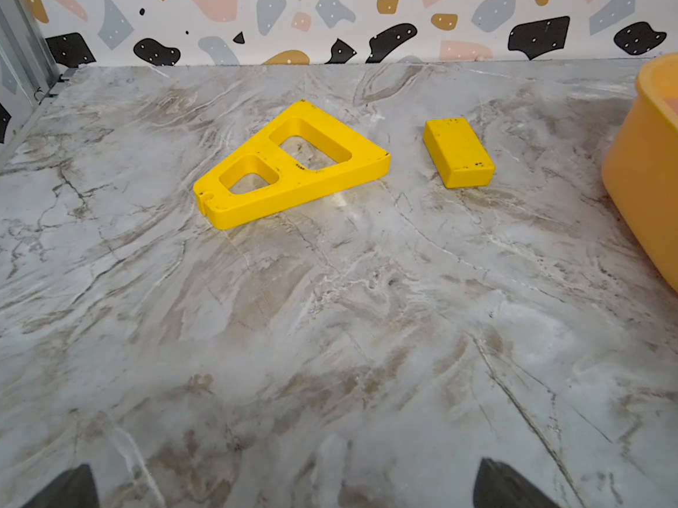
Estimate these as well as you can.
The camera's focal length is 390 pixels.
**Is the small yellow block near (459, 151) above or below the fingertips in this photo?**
above

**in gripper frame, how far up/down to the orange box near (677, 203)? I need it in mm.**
up 26 millimetres

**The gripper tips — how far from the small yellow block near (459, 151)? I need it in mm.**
~244 millimetres

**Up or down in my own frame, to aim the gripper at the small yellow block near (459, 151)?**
up

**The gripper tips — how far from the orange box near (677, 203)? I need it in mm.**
~230 millimetres

